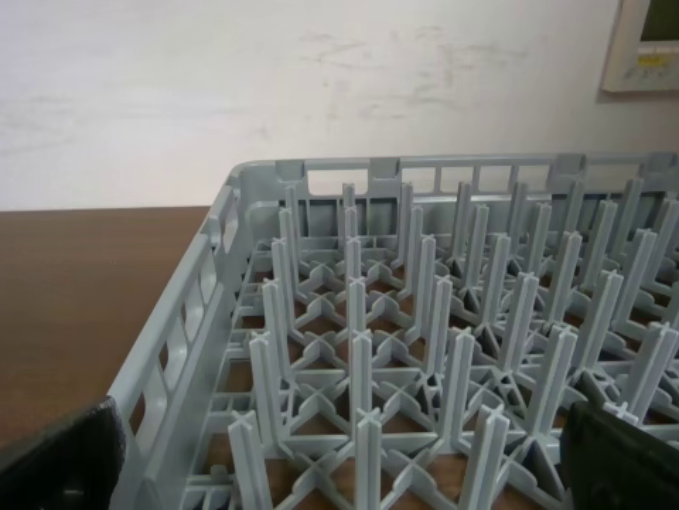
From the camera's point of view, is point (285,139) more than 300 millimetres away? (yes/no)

Yes

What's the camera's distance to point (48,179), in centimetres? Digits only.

61.4

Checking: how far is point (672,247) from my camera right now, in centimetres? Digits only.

46.3

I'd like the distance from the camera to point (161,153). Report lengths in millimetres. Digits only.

601

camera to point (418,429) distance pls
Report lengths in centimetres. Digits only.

29.0

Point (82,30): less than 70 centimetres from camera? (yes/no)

Yes

